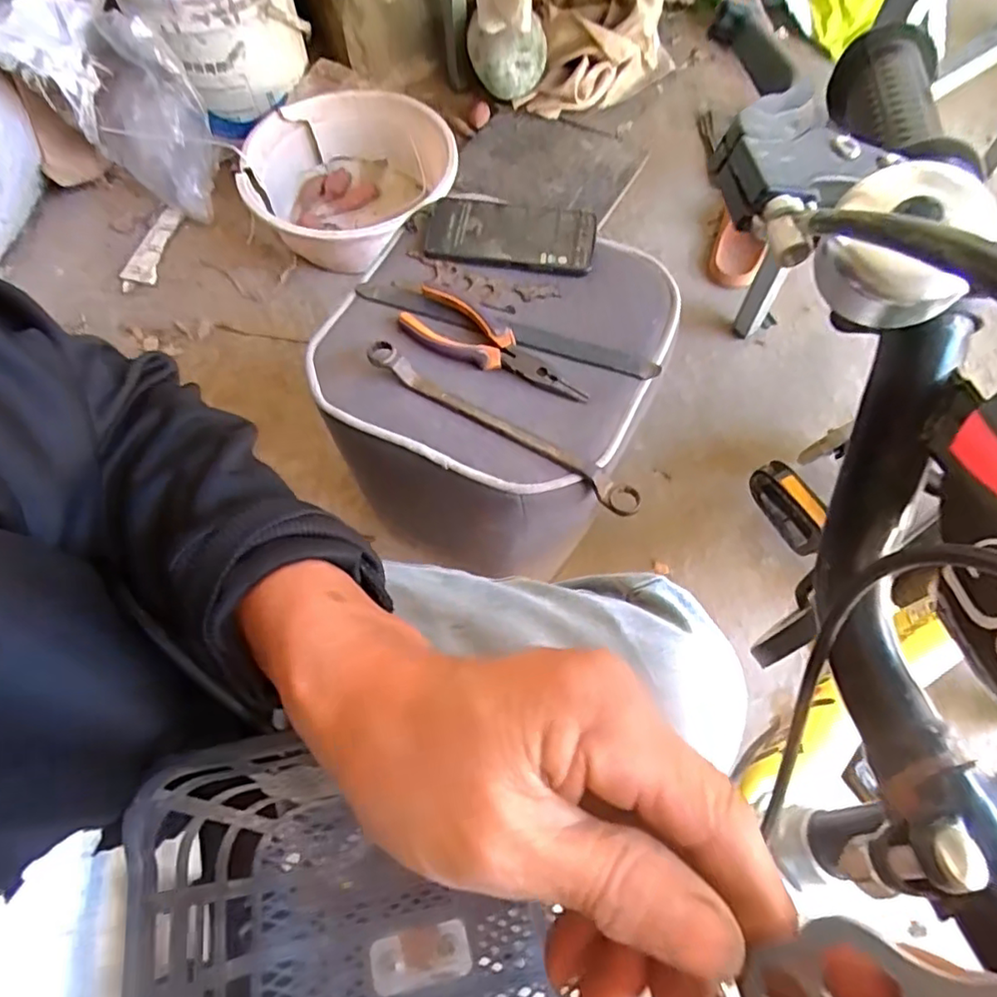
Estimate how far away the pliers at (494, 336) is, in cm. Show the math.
Edge pixels: (404, 311), (586, 402)
Real size across the line of sight ≈ 18.1 cm
Size in pixels = √((586 − 404)² + (402 − 311)²) = 203 px
Focal length ≈ 620 px
Depth = focal length × real size / size in pixels = 620 × 18.1 / 203 = 55.3 cm
